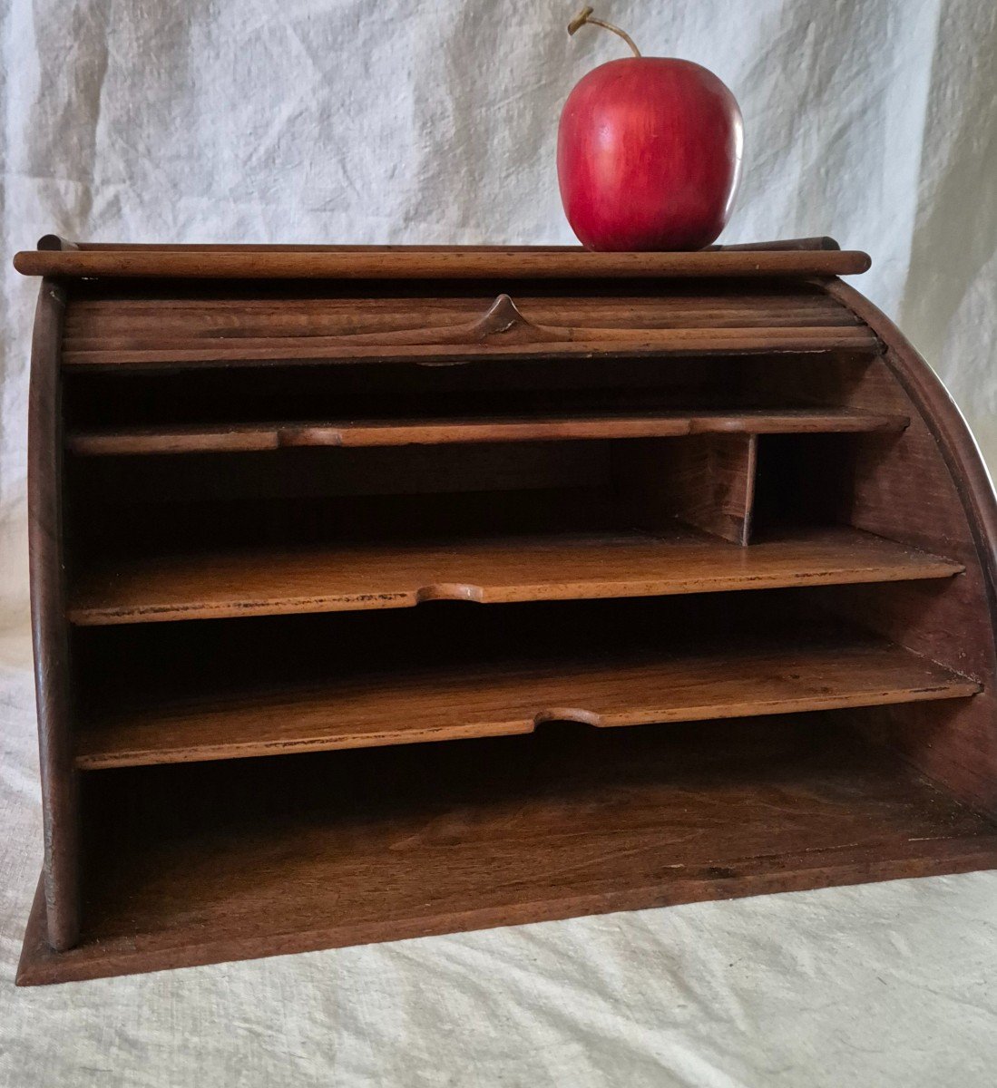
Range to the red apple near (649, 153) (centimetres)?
75.4
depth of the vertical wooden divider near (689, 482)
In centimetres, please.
77.7
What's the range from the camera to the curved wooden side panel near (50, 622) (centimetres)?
62.7
